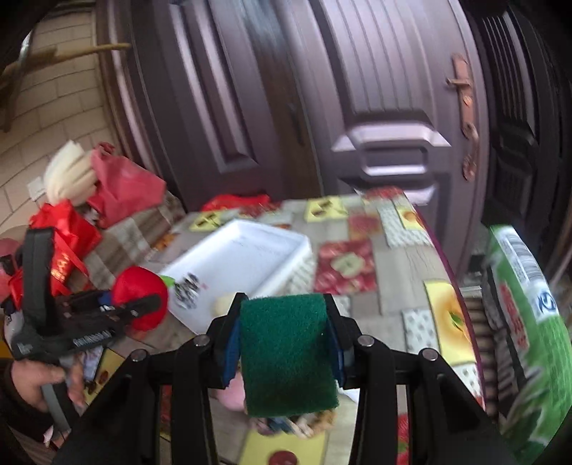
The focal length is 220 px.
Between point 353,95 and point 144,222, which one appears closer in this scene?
point 353,95

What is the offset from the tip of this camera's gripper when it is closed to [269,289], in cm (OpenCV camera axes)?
(-2.9, 5.2, 26.8)

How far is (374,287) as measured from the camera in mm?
357

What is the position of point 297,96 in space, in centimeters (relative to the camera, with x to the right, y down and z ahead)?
(4.3, -47.2, 60.6)

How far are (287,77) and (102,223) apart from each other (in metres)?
0.87

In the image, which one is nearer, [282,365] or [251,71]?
[282,365]

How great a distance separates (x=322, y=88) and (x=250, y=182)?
1.753ft

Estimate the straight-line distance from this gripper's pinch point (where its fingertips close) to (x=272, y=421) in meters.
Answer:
0.17

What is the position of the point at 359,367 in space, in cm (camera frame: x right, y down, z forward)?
(2.7, 4.5, 6.5)

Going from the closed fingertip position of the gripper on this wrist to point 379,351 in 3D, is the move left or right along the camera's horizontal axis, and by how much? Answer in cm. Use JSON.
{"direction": "right", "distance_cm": 3.2}

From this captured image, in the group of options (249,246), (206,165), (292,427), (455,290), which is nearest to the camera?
(292,427)

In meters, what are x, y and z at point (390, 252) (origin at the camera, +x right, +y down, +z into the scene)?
(0.213, 0.023, 0.404)

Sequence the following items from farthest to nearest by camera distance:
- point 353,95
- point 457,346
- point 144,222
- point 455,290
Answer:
point 144,222 → point 353,95 → point 455,290 → point 457,346

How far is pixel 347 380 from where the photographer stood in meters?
0.06

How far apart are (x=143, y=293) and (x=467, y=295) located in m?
1.48

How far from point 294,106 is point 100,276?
87.0 cm

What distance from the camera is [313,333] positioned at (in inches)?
3.59

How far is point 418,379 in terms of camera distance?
0.177 ft

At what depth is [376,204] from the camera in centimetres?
56.3

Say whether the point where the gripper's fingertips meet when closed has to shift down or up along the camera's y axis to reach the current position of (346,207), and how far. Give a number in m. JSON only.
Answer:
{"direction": "up", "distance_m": 0.132}

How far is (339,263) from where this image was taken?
43.9cm

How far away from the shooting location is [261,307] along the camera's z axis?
0.10m

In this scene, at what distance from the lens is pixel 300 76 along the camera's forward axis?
652 millimetres

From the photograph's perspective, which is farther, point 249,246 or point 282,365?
point 249,246

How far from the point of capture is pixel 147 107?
0.68 meters

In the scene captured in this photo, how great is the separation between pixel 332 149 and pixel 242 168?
416 millimetres

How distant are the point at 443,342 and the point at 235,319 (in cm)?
29.8
